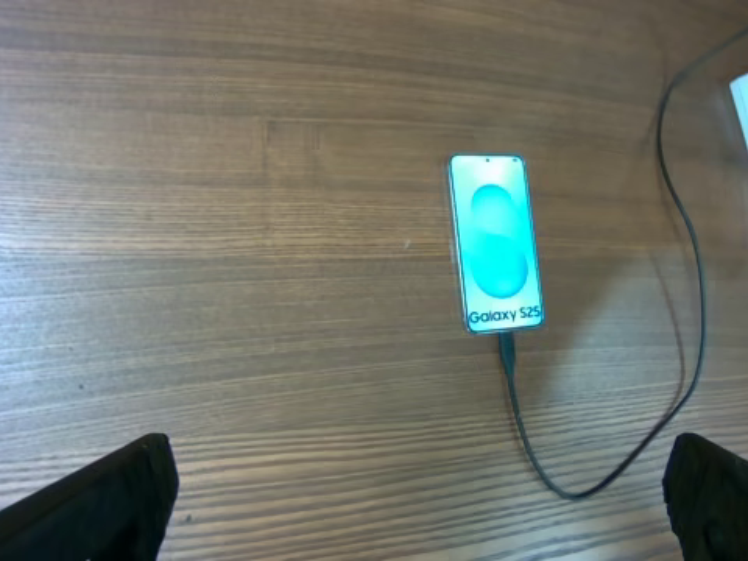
Query: To hold on to the phone with a single half-width crop, which side should I cut away, right or left?
Result: Left.
Query: In a horizontally flipped print of this photo, which half, right or left, should you tell a friend to check for the phone?
Result: Left.
